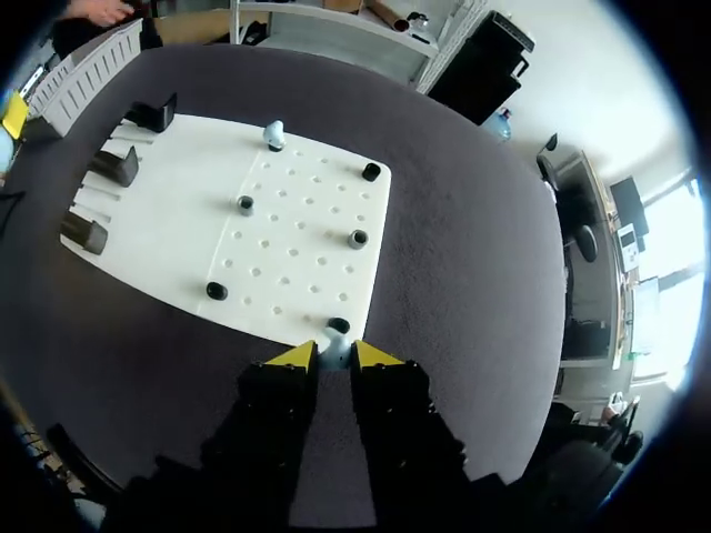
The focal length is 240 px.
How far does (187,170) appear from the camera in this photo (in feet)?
0.483

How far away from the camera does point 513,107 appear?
1107 mm

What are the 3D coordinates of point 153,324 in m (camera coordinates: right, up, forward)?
(-0.133, -0.047, 0.122)

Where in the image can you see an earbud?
(331, 352)

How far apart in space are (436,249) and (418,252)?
0.020m

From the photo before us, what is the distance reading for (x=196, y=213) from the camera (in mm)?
143

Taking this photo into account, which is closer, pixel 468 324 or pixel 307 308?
pixel 307 308

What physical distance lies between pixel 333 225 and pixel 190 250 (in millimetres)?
104

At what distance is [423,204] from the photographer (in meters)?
0.203

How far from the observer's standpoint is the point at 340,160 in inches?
7.22

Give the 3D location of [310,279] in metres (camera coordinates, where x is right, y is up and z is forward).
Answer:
(-0.021, -0.013, 0.155)

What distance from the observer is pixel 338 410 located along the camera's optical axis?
0.144m

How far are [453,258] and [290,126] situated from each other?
193 millimetres

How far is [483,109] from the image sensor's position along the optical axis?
1027 millimetres

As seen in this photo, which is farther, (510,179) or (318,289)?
(510,179)

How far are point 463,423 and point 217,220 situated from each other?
0.280m

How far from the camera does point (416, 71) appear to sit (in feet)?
3.933

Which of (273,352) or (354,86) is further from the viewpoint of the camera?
(354,86)
